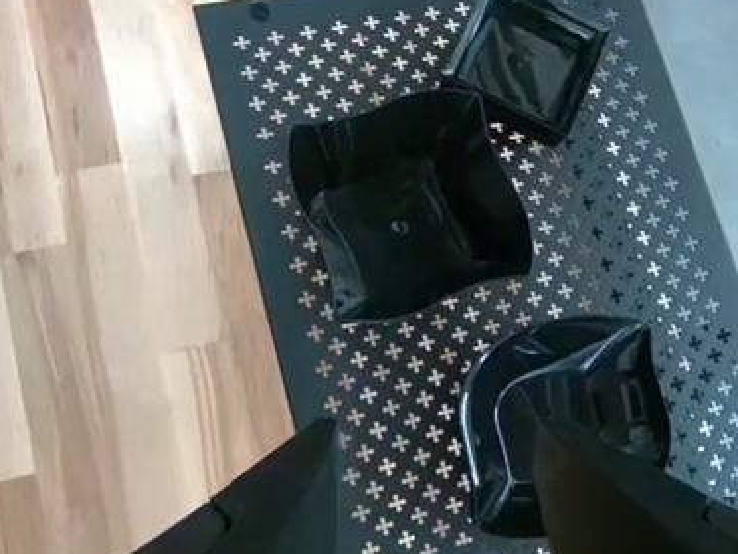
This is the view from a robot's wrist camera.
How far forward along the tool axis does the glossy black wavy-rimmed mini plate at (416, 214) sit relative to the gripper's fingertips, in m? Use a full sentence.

The approach depth from the fingertips to the glossy black wavy-rimmed mini plate at (416, 214) is about 0.200 m.

